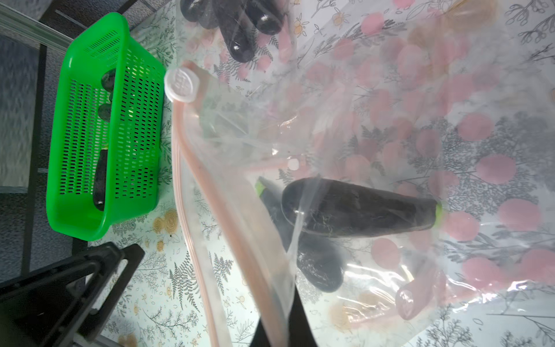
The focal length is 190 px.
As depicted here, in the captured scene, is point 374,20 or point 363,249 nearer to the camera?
point 363,249

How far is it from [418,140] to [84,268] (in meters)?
0.31

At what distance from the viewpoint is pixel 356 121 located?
0.24 m

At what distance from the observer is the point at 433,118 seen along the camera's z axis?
0.21 m

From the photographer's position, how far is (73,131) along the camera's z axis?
1.454 feet

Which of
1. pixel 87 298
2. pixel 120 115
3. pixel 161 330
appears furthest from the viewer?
pixel 161 330

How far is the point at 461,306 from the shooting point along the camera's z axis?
0.18 m

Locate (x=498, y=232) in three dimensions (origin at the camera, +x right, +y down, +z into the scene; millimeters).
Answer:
(199, 48, 177)

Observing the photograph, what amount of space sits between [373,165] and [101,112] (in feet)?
1.88

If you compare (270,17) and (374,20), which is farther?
(270,17)

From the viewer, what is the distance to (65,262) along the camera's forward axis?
5.51 inches

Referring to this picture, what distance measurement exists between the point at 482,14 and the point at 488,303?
260mm

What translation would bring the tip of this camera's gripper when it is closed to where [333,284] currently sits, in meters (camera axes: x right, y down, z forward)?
(0.063, 0.072, 0.139)

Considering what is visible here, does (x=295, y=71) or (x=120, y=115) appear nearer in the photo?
(x=295, y=71)

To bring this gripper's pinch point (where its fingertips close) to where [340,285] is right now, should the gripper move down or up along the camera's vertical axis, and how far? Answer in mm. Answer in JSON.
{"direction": "down", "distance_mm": 72}

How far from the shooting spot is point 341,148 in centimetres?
24.4

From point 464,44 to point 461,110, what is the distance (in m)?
0.07

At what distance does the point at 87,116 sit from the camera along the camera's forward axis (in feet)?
1.52

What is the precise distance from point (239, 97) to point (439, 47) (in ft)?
0.87

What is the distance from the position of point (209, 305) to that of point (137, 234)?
23.9 centimetres

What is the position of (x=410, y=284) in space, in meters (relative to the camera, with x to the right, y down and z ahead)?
(0.135, 0.106, 0.201)

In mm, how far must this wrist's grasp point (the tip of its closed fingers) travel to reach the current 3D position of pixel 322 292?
175

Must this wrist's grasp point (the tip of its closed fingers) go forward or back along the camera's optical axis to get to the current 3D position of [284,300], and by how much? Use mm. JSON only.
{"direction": "back", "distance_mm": 19}

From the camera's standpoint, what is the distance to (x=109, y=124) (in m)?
0.49

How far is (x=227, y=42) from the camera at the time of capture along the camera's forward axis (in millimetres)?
301

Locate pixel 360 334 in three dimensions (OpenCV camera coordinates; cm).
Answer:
(9.0, 16.7, 21.8)

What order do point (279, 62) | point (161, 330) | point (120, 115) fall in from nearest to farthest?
point (279, 62)
point (120, 115)
point (161, 330)
